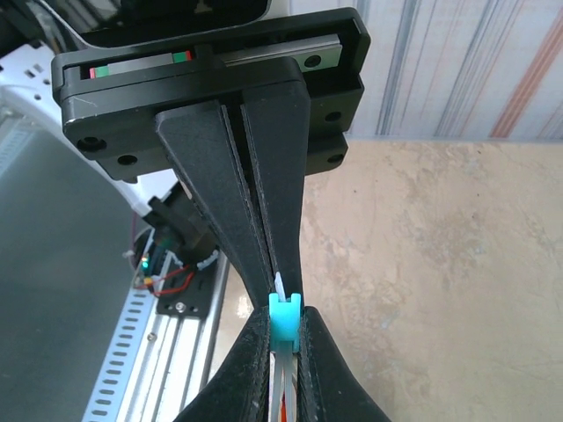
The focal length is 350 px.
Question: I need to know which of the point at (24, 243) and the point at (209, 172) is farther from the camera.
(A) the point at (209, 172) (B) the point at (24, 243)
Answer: B

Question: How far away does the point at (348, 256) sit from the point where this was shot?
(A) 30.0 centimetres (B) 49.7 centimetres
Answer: B

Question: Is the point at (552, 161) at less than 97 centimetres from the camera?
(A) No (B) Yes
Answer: B

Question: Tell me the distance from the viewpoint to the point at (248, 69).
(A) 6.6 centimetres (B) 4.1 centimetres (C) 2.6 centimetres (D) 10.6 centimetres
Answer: D

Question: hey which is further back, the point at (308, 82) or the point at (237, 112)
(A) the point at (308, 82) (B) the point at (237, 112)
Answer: A

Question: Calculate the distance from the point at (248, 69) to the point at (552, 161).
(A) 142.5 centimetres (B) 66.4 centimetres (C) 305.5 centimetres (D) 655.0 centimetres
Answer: B

